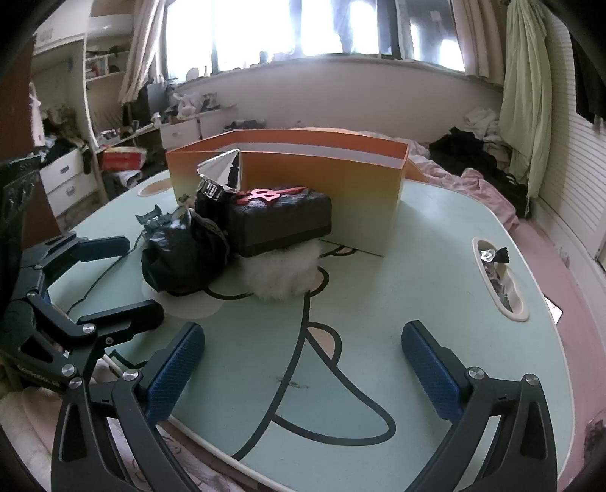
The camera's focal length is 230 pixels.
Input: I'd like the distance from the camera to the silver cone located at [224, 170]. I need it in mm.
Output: 121 mm.
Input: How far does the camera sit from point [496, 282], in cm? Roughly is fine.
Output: 14 cm.
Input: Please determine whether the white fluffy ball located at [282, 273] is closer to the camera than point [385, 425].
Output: No.
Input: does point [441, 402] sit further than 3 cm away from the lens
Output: Yes.
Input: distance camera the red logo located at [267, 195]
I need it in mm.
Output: 129 mm.
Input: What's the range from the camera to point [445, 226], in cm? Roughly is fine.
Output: 21 cm.
